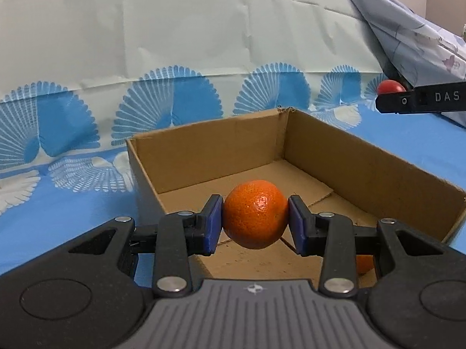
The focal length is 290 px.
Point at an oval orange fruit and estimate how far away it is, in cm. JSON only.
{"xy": [255, 209], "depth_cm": 13.4}
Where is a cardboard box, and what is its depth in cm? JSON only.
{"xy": [338, 173], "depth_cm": 42.9}
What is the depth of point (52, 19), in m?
0.419
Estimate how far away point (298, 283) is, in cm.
6.1
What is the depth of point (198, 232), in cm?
10.0
